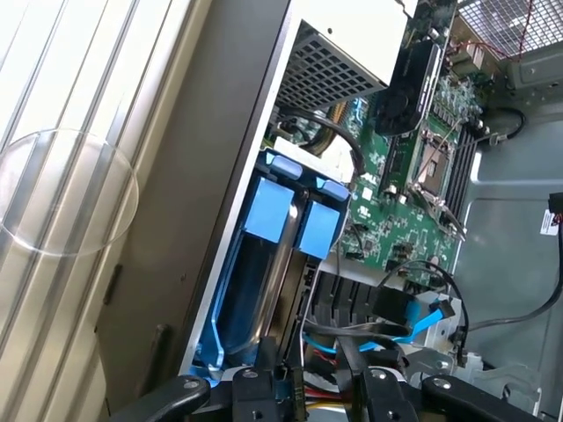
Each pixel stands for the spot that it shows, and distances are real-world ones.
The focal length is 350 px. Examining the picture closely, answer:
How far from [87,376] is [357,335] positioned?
0.215 meters

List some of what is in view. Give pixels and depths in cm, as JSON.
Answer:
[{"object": "blue drive carriers", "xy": [291, 216], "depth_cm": 17.7}, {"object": "disk", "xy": [271, 286], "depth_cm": 17.3}]

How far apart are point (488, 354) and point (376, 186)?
9.43 inches

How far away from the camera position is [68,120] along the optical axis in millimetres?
253

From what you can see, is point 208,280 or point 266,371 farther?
point 208,280

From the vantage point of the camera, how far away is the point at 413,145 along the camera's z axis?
0.373 meters

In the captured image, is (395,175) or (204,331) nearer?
(204,331)

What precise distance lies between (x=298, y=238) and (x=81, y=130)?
7.68 inches

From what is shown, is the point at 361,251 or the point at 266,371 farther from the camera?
the point at 361,251

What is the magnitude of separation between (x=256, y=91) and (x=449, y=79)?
0.405 m

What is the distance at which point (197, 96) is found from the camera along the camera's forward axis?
0.229 m

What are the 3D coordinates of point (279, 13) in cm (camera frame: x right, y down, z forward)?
(-0.1, -9.0, 15.2)

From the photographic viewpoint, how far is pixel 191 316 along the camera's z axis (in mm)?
131

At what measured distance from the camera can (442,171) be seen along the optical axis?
45.3 centimetres

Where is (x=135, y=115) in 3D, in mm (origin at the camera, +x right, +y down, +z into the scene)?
(-117, -80, 277)

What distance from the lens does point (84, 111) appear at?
10.16 inches

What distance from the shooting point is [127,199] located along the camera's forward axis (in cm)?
27.6

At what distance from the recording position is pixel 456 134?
1.540 feet
